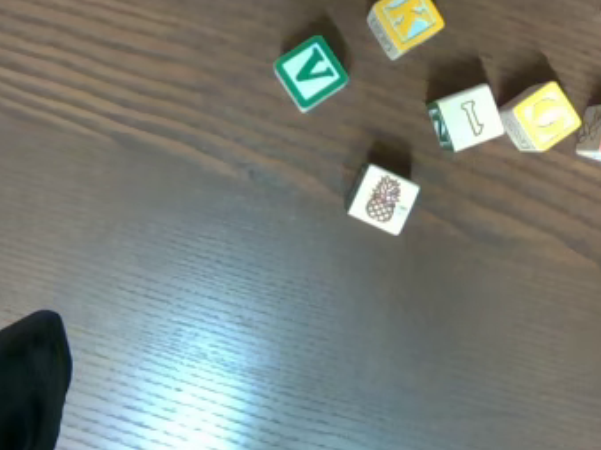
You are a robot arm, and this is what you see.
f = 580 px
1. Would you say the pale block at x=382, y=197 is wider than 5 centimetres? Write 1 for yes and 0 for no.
0
